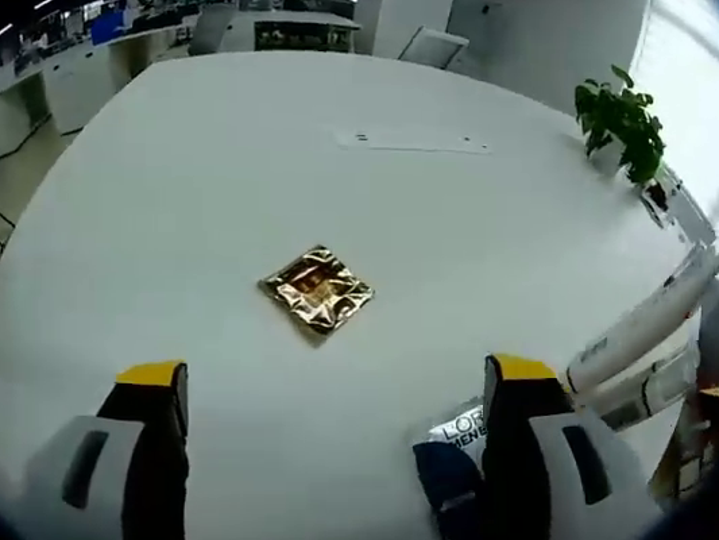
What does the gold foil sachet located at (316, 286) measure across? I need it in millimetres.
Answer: 61 millimetres, roughly.
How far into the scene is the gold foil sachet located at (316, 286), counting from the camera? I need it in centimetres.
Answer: Roughly 21.2 centimetres from the viewpoint.
